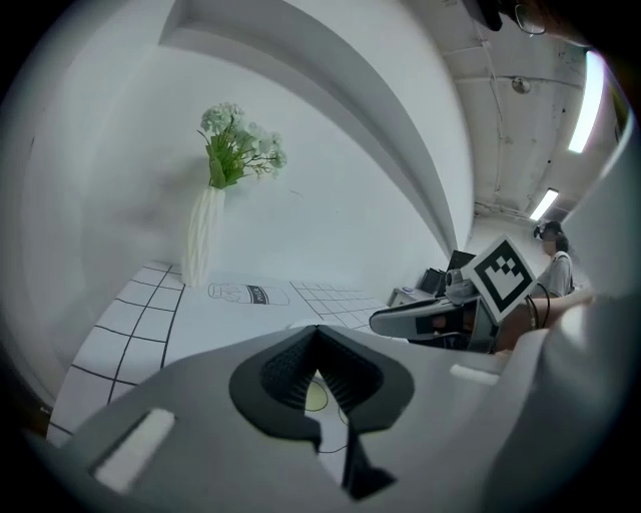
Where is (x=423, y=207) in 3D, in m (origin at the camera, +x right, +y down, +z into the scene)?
(0.752, -0.331, 0.936)

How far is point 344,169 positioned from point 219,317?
1.836 feet

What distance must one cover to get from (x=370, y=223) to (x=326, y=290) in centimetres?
35.8

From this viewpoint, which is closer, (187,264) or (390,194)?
(187,264)

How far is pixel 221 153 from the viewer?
0.20m

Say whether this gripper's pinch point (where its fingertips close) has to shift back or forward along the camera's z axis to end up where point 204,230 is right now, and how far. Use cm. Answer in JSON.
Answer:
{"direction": "forward", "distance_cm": 13.4}

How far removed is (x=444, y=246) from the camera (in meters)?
1.61

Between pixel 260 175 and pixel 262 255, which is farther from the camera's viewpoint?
pixel 262 255

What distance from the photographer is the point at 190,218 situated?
230 mm

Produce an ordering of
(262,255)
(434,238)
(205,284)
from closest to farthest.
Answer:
(205,284)
(262,255)
(434,238)

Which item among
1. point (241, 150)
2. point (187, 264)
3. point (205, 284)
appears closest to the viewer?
point (241, 150)

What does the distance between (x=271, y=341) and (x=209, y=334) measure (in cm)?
18.5

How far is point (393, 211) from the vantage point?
2.406 feet

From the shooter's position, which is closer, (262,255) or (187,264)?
(187,264)

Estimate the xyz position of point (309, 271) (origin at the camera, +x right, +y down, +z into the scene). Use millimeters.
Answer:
(-32, 63, 552)

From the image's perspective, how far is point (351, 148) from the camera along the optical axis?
483 millimetres

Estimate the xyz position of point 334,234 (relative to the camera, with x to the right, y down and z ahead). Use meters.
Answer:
(0.058, -0.072, 0.564)

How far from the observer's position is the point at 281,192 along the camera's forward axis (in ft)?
1.35

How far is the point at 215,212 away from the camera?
0.25 meters

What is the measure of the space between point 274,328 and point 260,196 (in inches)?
12.89

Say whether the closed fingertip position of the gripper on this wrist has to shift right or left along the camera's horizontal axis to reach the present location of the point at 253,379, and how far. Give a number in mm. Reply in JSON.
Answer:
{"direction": "left", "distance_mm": 33}

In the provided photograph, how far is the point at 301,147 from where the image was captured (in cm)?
39.4

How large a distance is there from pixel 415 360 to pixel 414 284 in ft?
5.00

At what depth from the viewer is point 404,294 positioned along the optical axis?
997 millimetres

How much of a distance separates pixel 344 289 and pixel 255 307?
403mm

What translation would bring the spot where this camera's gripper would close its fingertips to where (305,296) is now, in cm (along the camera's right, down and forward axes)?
(-4.5, 7.2, 32.9)

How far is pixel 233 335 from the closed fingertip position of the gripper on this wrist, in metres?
0.18
